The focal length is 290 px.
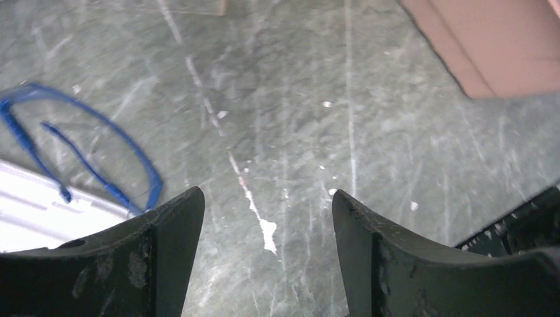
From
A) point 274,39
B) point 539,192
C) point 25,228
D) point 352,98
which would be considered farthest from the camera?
point 539,192

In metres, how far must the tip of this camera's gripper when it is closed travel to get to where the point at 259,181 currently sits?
0.142

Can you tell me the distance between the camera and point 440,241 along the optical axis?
34.5cm

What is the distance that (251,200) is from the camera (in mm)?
289

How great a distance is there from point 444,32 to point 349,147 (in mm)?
161

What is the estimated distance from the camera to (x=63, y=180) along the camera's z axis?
24.8cm

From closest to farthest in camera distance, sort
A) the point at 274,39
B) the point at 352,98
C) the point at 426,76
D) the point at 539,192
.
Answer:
1. the point at 274,39
2. the point at 352,98
3. the point at 426,76
4. the point at 539,192

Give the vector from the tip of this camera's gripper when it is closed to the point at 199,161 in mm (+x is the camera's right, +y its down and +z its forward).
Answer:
(-72, -16, 127)

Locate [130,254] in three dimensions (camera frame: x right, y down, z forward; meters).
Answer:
(-0.040, 0.025, 0.076)

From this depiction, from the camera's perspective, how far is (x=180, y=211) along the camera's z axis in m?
0.114

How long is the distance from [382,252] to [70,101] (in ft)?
0.933

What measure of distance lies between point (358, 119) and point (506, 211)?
24.6cm

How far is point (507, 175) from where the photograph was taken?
37.2cm

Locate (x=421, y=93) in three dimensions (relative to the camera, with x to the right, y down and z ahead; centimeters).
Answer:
(17.0, -8.0, 33.8)

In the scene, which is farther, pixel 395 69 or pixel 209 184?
pixel 395 69

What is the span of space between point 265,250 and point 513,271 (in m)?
0.268

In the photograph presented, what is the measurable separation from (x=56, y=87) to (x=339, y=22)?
0.284m

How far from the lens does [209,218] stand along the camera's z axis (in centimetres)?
27.9

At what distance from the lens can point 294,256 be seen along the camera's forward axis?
300 millimetres

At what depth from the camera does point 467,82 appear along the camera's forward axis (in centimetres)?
33.3

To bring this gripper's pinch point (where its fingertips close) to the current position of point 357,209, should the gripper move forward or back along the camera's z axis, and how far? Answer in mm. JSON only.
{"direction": "back", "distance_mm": 38}

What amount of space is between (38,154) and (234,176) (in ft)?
0.556

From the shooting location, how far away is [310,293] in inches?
11.98

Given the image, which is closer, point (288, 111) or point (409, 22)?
point (288, 111)

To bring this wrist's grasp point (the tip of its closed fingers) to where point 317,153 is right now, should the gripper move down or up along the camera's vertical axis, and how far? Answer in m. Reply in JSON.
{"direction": "up", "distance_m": 0.025}

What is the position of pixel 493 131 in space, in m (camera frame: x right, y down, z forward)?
(0.278, -0.037, 0.366)

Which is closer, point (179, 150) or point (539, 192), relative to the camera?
point (179, 150)
